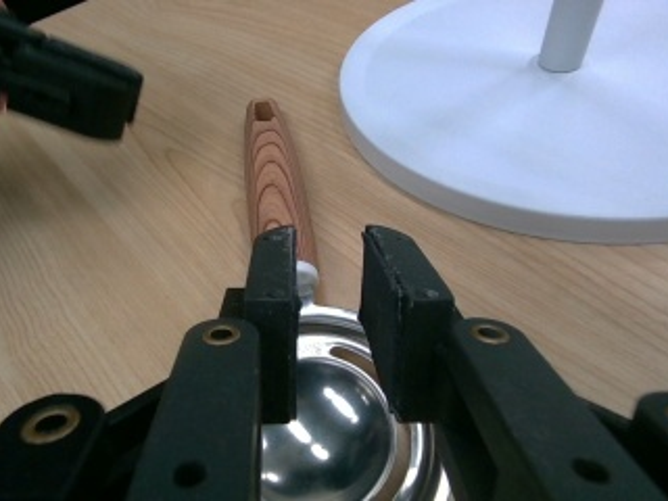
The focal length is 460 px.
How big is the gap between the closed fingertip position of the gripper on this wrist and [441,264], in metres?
0.063

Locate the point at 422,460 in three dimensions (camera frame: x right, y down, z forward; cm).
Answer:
(1.8, 4.3, 9.4)

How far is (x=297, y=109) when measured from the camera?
23.7cm

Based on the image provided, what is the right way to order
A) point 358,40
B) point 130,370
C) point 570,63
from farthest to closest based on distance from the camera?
1. point 358,40
2. point 570,63
3. point 130,370

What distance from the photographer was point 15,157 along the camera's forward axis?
23.9 centimetres

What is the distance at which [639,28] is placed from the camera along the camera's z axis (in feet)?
0.756

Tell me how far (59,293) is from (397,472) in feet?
0.486

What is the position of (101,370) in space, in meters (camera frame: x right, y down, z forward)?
(-0.079, 0.041, 0.148)

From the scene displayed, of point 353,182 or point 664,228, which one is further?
point 353,182

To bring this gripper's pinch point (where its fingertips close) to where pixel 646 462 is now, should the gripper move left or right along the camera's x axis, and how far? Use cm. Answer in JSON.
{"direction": "right", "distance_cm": 3.6}

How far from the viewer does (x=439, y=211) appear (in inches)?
7.10

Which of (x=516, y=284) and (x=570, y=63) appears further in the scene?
(x=570, y=63)

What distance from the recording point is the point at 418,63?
0.768ft

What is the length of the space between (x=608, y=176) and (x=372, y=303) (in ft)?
0.425

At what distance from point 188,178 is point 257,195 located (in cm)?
5.1

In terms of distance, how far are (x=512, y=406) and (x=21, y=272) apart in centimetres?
19.8

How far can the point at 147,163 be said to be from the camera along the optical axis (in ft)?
0.726

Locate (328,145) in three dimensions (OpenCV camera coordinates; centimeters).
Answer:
(-0.3, -5.0, 21.5)

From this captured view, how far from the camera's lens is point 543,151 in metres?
0.182

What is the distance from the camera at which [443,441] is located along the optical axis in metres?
0.070

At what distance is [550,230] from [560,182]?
0.065 feet

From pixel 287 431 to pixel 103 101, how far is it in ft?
0.471

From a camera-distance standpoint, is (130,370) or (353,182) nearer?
(130,370)

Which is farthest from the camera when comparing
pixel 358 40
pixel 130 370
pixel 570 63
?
pixel 358 40

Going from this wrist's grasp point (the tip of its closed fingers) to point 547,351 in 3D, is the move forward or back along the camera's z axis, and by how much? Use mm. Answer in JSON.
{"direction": "forward", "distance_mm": 27}

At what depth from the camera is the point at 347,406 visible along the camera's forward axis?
3.81 inches

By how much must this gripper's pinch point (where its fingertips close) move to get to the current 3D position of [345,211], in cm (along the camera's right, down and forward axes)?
(0.3, -2.2, 7.2)
